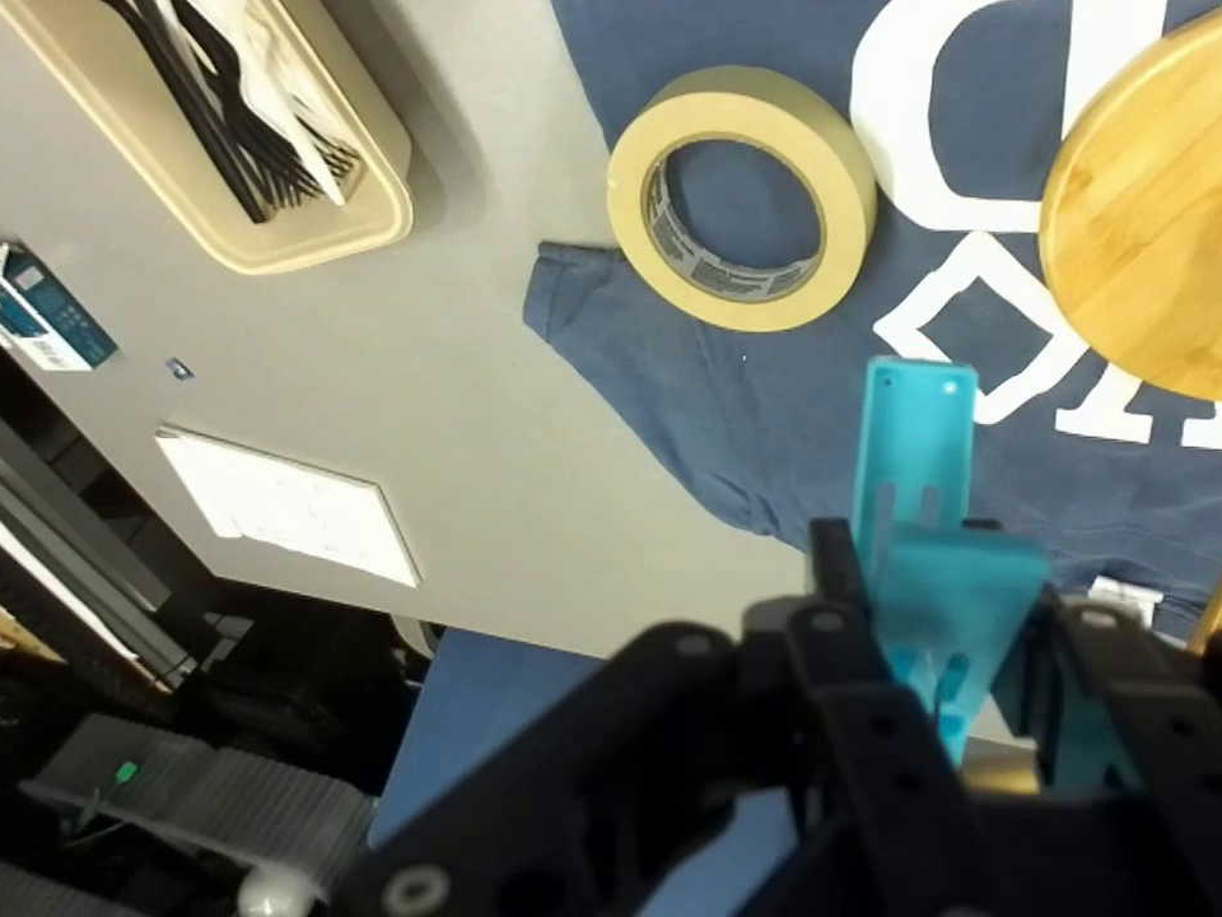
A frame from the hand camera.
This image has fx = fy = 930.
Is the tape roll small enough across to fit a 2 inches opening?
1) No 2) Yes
1) No
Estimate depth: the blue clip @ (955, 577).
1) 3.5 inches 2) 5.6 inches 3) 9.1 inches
2) 5.6 inches
